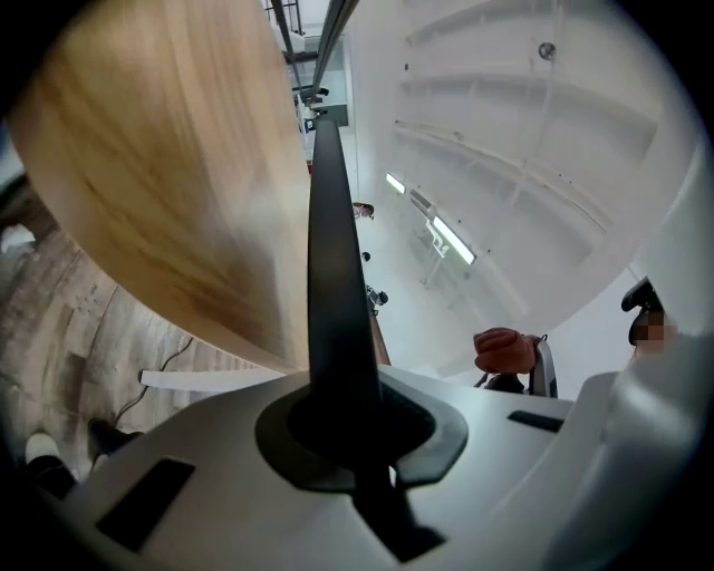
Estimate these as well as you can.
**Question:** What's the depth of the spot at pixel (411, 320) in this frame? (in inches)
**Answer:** 146 in

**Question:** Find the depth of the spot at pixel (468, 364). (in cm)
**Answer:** 188 cm

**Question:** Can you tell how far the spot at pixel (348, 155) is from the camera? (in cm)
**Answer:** 500 cm

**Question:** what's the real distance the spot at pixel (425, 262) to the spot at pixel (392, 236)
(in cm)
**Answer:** 179 cm

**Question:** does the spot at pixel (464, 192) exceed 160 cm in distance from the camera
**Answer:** Yes

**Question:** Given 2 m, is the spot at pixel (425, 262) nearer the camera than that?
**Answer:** No

